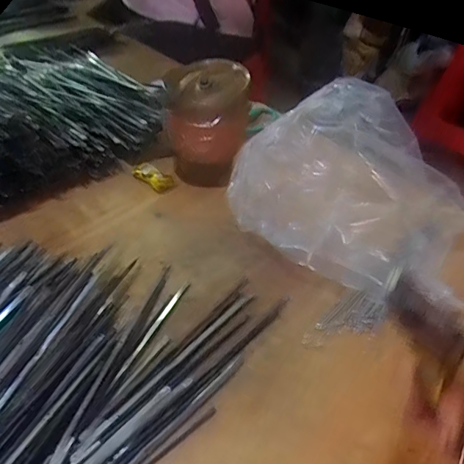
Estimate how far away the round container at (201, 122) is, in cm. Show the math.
Edge pixels: (207, 58), (207, 187)
Physical size: about 13.5 cm
Apparent size = 187 - 58 = 129 px
Focal length: about 420 px
Depth = focal length * physical size / apparent size = 420 * 13.5 / 129 = 44.0 cm
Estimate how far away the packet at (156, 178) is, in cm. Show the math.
Edge pixels: (135, 167), (171, 188)
Physical size: about 4.6 cm
Apparent size = sqrt((171 - 135)^2 + (188 - 167)^2) = 42 px
Depth = focal length * physical size / apparent size = 420 * 4.6 / 42 = 46.0 cm
